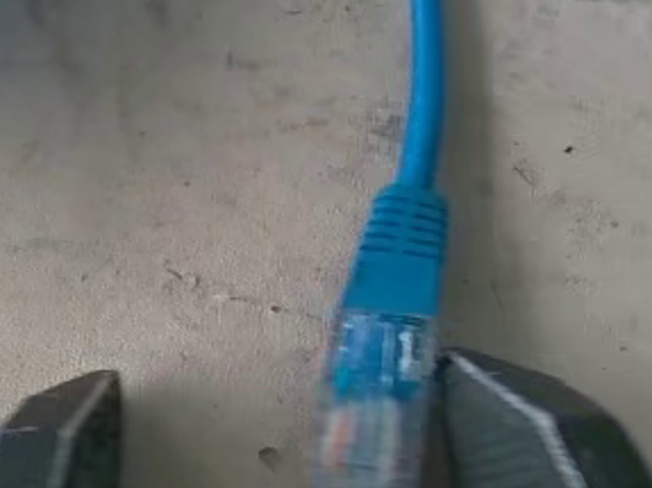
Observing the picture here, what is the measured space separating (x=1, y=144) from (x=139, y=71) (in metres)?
0.02

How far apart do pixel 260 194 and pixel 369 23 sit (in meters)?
0.04

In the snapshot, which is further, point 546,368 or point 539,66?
point 539,66

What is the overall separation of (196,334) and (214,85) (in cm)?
4.3

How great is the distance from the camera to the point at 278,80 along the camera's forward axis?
0.442 ft

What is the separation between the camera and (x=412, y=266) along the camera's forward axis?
0.11 metres

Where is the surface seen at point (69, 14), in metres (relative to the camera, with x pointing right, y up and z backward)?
(-0.040, 0.035, -0.140)

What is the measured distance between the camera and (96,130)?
126 millimetres

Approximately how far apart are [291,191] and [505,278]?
3.0 centimetres

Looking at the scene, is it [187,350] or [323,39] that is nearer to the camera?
[187,350]

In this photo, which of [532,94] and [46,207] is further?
[532,94]

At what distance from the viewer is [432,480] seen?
99 mm

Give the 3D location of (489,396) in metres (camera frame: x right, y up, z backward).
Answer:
(0.017, -0.017, -0.098)

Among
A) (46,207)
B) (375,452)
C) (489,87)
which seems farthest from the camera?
(489,87)

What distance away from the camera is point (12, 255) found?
112mm

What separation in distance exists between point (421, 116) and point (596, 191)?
2.5cm

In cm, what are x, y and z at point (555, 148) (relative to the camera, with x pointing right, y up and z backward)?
(3.1, 1.3, -13.1)

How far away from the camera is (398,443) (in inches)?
3.70

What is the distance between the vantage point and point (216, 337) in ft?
0.35

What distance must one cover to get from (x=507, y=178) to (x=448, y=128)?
11 mm

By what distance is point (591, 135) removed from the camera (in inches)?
5.26

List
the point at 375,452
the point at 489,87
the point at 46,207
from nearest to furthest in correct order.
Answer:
1. the point at 375,452
2. the point at 46,207
3. the point at 489,87

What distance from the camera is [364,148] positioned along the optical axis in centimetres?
12.8
